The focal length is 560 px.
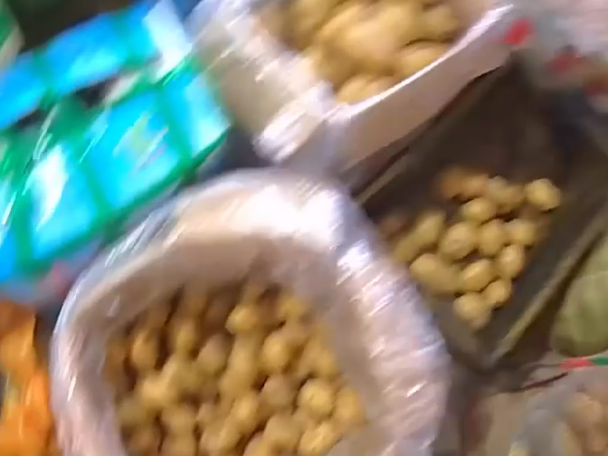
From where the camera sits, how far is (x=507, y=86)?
1178mm

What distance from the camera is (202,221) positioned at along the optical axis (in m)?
0.810

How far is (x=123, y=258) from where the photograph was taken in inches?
30.94

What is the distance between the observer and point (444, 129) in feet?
3.518

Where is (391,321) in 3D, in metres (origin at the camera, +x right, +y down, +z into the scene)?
(0.126, 0.136, 0.794)

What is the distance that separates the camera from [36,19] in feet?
4.101

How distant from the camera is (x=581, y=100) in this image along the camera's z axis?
3.876 ft

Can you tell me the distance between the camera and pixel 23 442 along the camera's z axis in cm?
80.9

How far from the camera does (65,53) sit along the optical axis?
2.757 ft

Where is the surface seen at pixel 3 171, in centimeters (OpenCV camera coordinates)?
(-46.2, -9.1, 76.1)

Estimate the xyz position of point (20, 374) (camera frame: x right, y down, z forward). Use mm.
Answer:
(-556, 271, 952)

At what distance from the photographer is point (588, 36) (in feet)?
3.607
